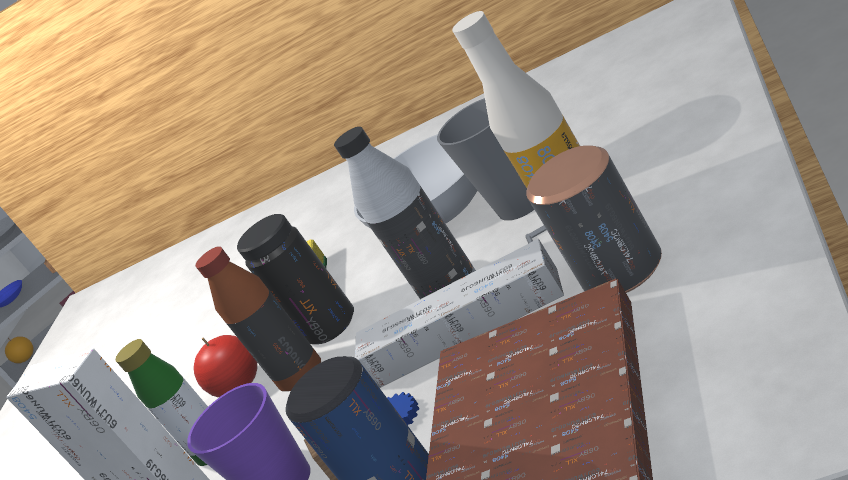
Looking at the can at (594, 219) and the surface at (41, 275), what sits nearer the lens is the can at (594, 219).
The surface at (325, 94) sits 59.7 inches from the camera.
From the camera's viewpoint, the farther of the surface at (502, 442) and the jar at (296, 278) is the jar at (296, 278).
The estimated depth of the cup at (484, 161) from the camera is 43.5 inches.
